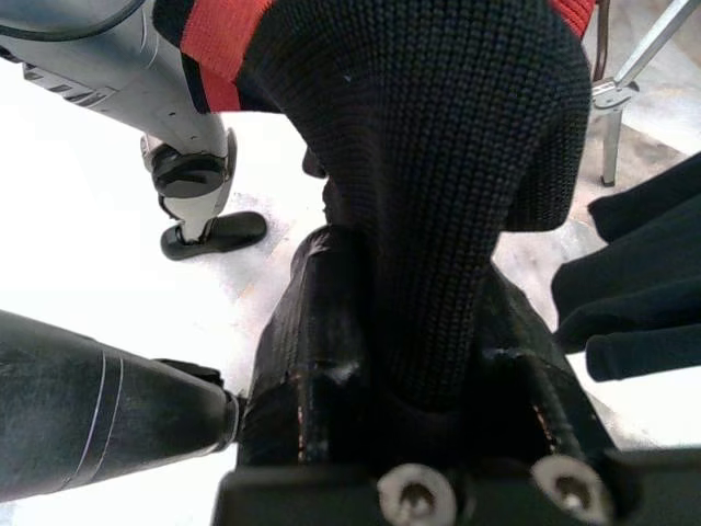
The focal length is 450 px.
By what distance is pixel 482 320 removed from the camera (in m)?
0.062

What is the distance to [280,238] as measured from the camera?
2.663 ft

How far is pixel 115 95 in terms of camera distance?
291mm

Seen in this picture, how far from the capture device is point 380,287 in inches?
2.41

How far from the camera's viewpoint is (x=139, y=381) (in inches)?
10.15

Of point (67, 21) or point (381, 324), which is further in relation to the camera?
point (67, 21)

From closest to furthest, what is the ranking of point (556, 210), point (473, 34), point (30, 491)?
point (473, 34) → point (556, 210) → point (30, 491)

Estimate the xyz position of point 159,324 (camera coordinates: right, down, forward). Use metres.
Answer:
(-0.322, 0.115, 0.741)

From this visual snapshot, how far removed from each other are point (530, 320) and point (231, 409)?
0.368 m

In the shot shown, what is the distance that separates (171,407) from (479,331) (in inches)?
10.89

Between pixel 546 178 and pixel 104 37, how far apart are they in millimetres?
272

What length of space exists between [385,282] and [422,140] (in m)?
0.019

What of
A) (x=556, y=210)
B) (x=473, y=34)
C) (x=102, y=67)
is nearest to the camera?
(x=473, y=34)

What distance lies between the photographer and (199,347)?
2.381 ft

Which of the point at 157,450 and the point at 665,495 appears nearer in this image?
the point at 665,495

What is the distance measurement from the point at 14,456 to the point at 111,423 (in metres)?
0.047

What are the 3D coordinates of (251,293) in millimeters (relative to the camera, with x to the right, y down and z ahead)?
(-172, 63, 768)

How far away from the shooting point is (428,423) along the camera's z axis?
0.061 m

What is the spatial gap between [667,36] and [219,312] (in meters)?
0.825

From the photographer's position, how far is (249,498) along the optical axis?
2.26 inches

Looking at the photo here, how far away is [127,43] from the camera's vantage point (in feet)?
0.855

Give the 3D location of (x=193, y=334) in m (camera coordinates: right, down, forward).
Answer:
(-0.262, 0.130, 0.736)

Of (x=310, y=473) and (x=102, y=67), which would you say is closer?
(x=310, y=473)
